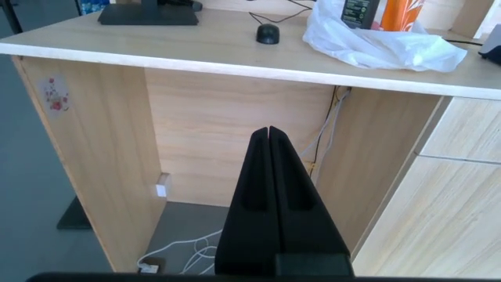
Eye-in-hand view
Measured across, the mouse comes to 5.0 cm.
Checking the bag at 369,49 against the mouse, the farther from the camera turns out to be the mouse.
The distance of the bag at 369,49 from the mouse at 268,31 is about 21.9 cm.
